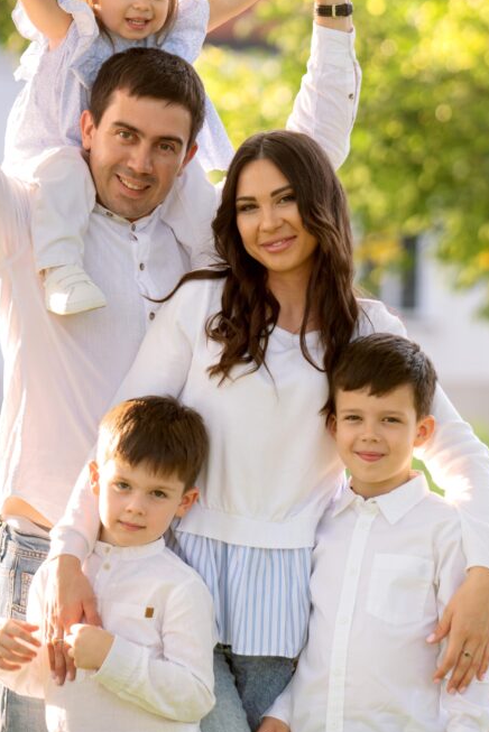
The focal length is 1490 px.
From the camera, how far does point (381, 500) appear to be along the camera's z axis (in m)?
3.03

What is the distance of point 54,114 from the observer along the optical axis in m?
3.36

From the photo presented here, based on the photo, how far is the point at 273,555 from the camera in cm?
301

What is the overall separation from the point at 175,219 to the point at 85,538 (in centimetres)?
78

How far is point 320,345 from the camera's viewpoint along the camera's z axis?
3.12 meters

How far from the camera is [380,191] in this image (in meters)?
10.9

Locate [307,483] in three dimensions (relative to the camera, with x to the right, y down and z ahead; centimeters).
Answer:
(13, 24, 307)

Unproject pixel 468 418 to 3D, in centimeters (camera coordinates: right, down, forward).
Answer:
(316, 74, 2121)

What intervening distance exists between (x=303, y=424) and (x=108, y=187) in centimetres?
67

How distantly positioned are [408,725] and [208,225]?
3.75 feet

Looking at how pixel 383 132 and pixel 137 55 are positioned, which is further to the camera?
pixel 383 132

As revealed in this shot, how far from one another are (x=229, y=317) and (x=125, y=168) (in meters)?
0.40

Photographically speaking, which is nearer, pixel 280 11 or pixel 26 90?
pixel 26 90

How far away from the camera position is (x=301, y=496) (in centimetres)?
307

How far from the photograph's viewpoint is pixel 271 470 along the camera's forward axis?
3.03 m

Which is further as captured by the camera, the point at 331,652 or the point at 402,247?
the point at 402,247

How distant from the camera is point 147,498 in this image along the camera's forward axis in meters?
2.91

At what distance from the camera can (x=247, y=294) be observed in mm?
3104

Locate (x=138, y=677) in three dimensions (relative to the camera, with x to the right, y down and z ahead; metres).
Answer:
(-0.20, 0.58, 2.79)

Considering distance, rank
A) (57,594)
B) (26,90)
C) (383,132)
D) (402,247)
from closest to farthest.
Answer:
1. (57,594)
2. (26,90)
3. (383,132)
4. (402,247)

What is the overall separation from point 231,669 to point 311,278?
0.83 m

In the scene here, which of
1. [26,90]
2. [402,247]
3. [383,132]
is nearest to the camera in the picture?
[26,90]

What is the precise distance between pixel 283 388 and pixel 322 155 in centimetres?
51
